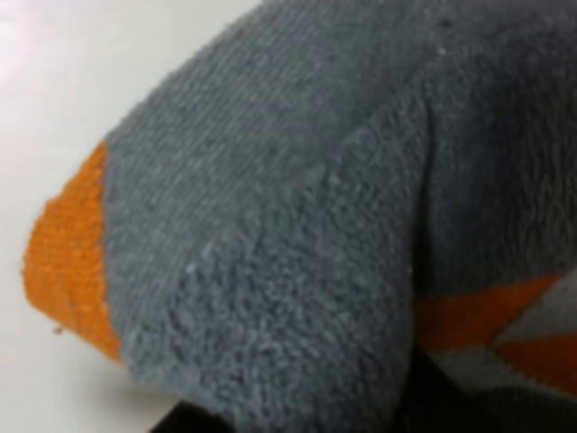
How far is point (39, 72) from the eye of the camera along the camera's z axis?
0.385ft

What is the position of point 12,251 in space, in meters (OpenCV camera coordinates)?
(-0.066, 0.007, 0.129)

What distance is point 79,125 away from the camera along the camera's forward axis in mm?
121

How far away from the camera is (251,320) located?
0.088m

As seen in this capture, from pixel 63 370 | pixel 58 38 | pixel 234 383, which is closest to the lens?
pixel 234 383

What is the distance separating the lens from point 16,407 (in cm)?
14.2

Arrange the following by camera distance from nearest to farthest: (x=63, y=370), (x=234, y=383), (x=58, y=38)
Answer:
1. (x=234, y=383)
2. (x=58, y=38)
3. (x=63, y=370)

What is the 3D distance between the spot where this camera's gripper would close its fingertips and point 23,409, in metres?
0.078

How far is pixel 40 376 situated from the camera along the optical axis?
0.140 meters

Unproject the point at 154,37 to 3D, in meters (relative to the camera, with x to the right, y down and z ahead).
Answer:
(-0.030, -0.039, 0.117)

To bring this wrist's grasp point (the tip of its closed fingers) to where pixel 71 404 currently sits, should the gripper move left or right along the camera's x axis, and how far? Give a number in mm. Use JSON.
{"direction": "left", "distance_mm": 61}

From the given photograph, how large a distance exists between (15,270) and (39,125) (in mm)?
35

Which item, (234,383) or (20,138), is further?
(20,138)

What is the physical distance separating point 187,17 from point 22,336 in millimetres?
86

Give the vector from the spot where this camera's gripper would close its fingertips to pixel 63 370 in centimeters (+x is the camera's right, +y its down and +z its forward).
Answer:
(-6.2, 0.8, 1.6)

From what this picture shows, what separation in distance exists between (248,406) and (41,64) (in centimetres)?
8.3

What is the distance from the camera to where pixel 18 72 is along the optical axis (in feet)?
0.383

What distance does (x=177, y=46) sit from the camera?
119 mm

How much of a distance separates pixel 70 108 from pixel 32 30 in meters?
0.017

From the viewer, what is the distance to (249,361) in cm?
8.7

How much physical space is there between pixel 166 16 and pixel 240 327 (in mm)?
69

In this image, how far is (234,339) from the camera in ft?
0.289

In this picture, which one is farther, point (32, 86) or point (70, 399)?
point (70, 399)

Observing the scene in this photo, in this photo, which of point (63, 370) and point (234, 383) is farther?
point (63, 370)

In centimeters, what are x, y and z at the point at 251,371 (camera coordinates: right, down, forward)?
(-0.7, 2.4, 8.7)
